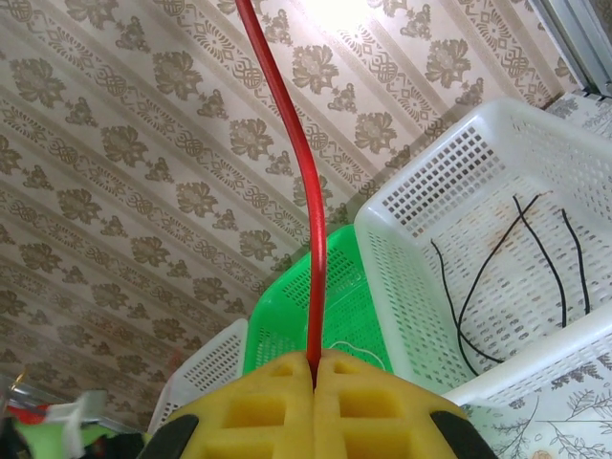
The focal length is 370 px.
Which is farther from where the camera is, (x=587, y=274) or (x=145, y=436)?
(x=145, y=436)

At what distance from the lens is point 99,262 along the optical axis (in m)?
0.679

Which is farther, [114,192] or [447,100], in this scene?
[114,192]

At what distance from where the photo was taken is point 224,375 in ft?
2.372

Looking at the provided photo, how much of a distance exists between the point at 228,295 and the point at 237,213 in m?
0.185

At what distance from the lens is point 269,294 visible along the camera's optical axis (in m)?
0.663

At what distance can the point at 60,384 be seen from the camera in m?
0.838

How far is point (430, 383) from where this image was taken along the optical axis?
338mm

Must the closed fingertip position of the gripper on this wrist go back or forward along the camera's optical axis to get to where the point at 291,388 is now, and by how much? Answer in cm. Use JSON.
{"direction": "back", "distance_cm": 2.1}

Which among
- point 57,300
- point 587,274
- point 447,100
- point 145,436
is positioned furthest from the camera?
point 57,300

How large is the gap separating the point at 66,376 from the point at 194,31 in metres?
0.781

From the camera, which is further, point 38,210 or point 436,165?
point 38,210

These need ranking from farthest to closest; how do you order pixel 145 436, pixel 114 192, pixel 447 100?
pixel 114 192 → pixel 447 100 → pixel 145 436

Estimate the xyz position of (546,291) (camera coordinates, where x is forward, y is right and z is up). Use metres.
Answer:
(0.385, 0.248, -0.065)

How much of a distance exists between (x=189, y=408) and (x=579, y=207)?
1.543 feet

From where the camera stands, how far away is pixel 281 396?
70mm

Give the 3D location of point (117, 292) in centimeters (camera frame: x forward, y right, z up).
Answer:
(71.4, -36.9, -12.1)

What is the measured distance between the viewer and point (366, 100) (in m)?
0.561

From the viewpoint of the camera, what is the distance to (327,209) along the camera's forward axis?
650mm

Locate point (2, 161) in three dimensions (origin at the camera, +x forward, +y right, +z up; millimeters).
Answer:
(574, -476, 106)

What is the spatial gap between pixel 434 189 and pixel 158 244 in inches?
18.79

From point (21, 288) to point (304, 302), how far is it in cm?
53.6

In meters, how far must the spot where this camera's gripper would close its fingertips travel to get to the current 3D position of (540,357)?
0.236

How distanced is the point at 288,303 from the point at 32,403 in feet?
2.108

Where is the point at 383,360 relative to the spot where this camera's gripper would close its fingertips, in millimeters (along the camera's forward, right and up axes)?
(401, 99, -139)

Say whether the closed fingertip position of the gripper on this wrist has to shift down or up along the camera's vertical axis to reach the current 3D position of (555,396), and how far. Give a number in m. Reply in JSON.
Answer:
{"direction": "down", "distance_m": 0.114}

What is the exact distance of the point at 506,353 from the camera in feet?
1.240
